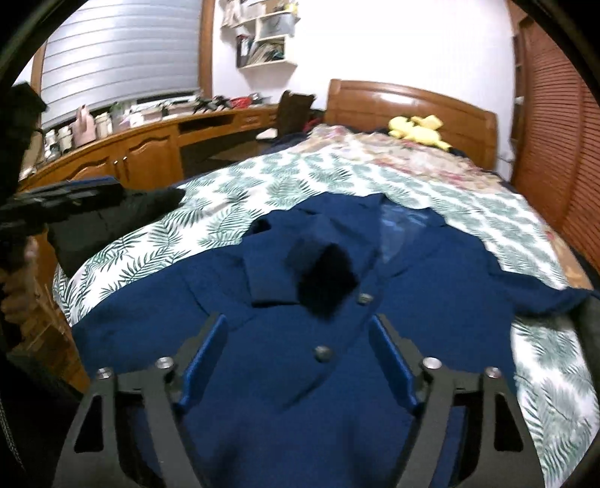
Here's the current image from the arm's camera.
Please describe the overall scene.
The photo shows a bedroom with a wooden-headboard bed covered in leaf-patterned and floral fabric, on which a dark blue buttoned garment is spread out. A wooden desk and cabinet stand beneath a window with closed blinds on the left, and reddish-brown louvred doors are on the right. Two black gripper fingers with blue inner pads extend into the foreground.
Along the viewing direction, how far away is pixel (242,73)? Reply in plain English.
70 inches or so.
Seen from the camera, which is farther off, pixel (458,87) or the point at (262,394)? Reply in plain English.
It's pixel (458,87).
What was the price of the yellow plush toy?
The photo cannot show that.
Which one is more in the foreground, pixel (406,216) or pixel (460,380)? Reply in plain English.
pixel (460,380)
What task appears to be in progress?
Apparently handling or folding a garment.
